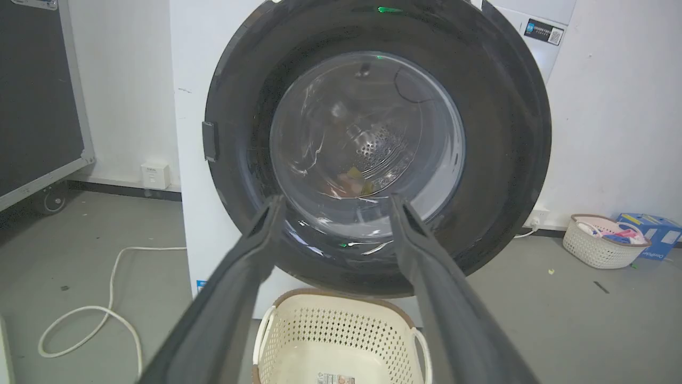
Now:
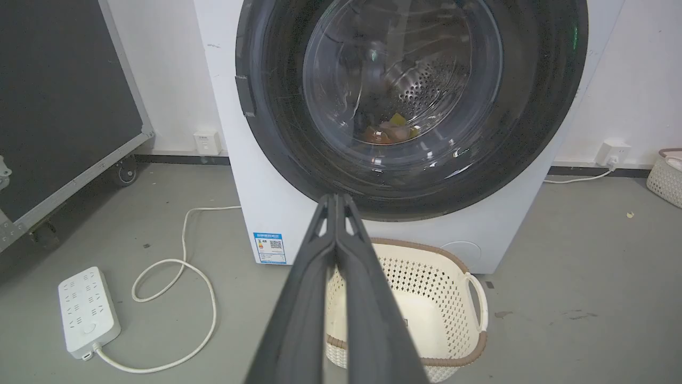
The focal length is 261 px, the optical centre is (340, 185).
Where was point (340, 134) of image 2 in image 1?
[299, 183]
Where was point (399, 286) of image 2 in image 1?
[348, 341]
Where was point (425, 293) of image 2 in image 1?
[373, 349]
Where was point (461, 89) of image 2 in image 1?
[411, 156]
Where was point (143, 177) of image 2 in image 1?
[72, 207]
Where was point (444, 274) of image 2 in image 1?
[392, 329]
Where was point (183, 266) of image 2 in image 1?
[107, 316]
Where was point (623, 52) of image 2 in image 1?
hidden
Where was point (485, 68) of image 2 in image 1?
[432, 140]
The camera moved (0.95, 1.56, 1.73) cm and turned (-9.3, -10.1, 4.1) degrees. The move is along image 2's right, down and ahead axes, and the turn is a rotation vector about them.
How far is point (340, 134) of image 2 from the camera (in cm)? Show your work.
In image 1: (299, 183)
Lens distortion: small
Without the rotation = (299, 183) rotated by (9.3, 10.1, -4.1) degrees = (344, 142)
Disparity in y = 142 - 134 = 8 px, too small to triangulate
Estimated depth ~ 49.0 cm
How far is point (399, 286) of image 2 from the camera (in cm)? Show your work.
In image 1: (348, 341)
Lens distortion: small
Without the rotation = (348, 341) rotated by (9.3, 10.1, -4.1) degrees = (402, 289)
Disparity in x = 402 - 399 = 3 px, too small to triangulate
Estimated depth ~ 63.3 cm
